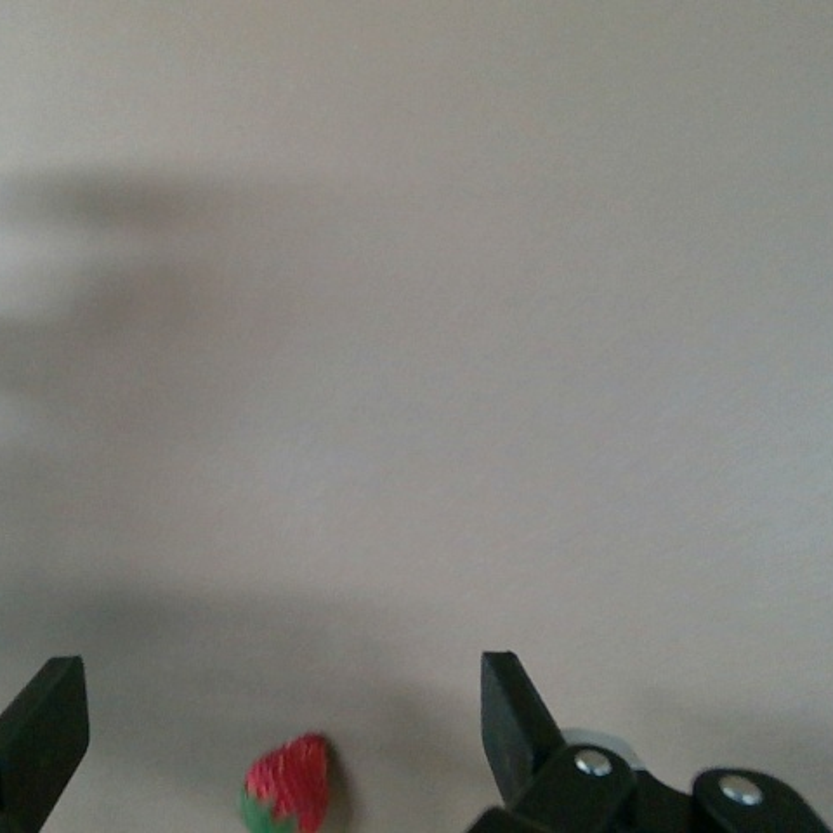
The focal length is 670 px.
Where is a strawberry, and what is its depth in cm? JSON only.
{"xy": [292, 787], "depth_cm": 22.8}
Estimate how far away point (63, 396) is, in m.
0.321
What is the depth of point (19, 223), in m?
0.354
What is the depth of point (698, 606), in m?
0.219
